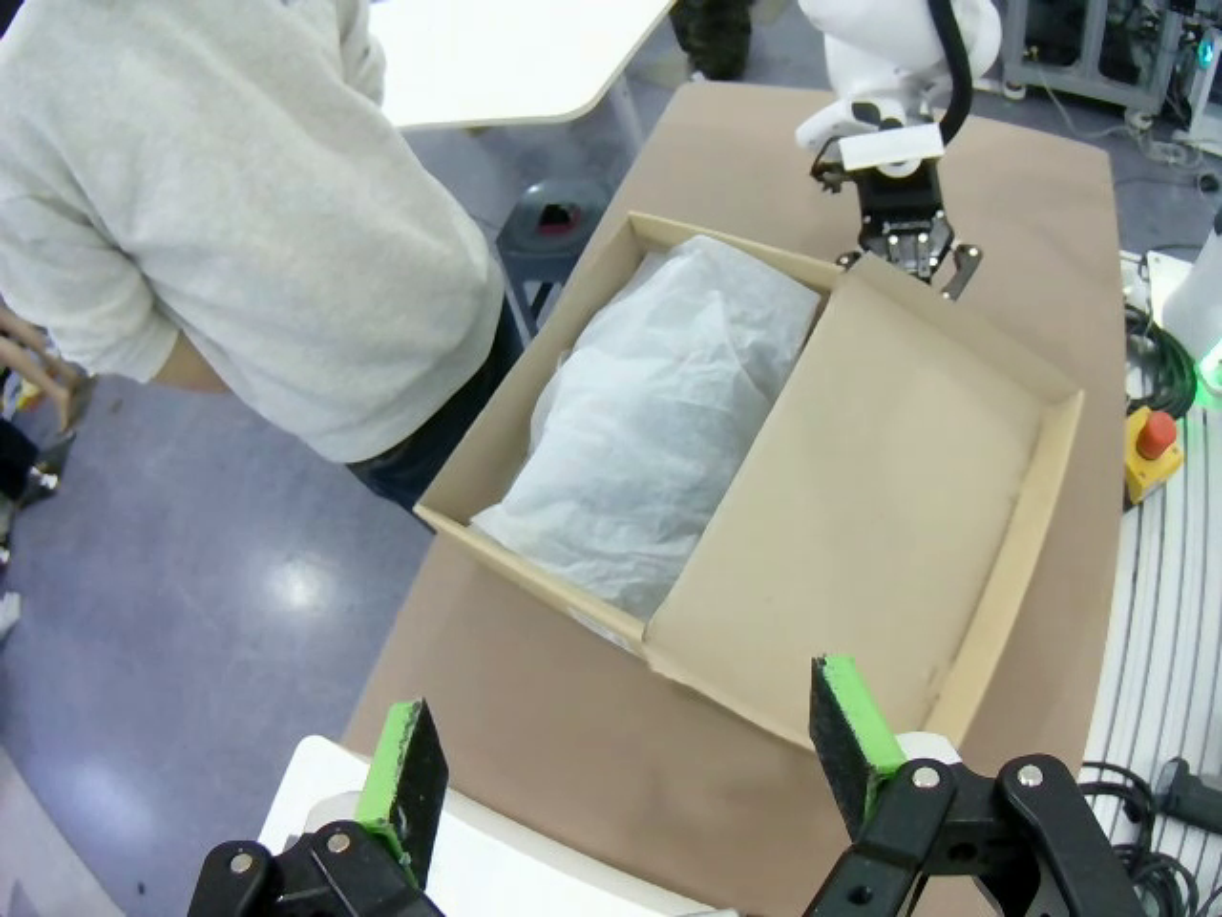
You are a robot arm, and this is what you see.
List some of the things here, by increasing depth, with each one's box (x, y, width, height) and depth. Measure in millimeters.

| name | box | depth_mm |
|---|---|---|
| open cardboard box | [416, 214, 667, 533] | 483 |
| white tissue paper | [472, 237, 347, 384] | 504 |
| red emergency stop button | [1136, 411, 42, 49] | 527 |
| dark stool | [496, 180, 113, 162] | 1535 |

